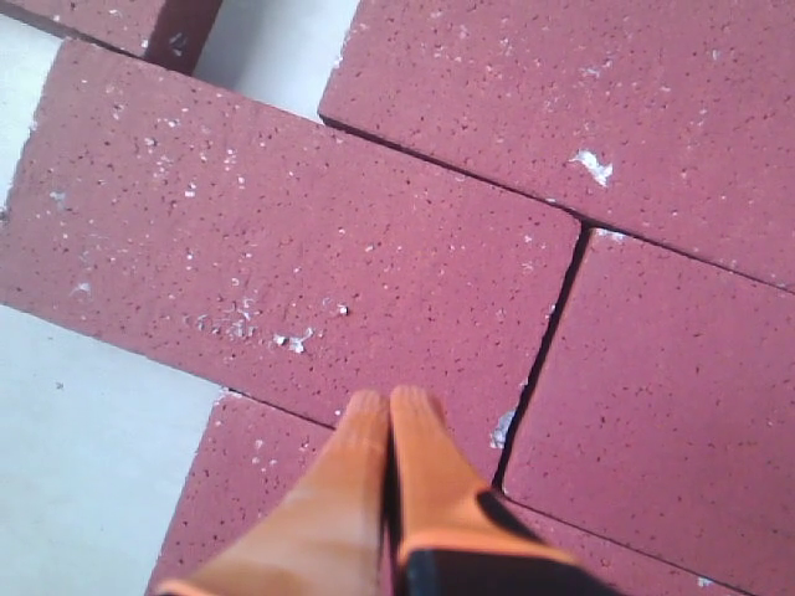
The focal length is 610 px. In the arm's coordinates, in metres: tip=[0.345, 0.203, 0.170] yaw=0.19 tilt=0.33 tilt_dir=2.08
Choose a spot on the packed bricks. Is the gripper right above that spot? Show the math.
Packed bricks: pixel (287, 237)
Where the gripper would land: (425, 334)
Offset right in the image ≈ -0.060 m
Offset up in the image ≈ 0.040 m
Image right, in the arm's axes = (cos(yaw), sin(yaw)) = (cos(0.19), sin(0.19)) = (0.982, 0.189)
Image up, in the arm's axes = (-sin(yaw), cos(yaw)) = (-0.189, 0.982)
Move = offset right × image right + offset up × image up = -0.060 × (0.982, 0.189) + 0.040 × (-0.189, 0.982) = (-0.066, 0.028) m
New position = tip + move = (0.345, 0.203) + (-0.066, 0.028) = (0.279, 0.231) m
Distance to move = √((-0.066)² + 0.028²) = 0.072 m
Lined up (within 0.02 m)? 0.072 ≥ 0.02, so no
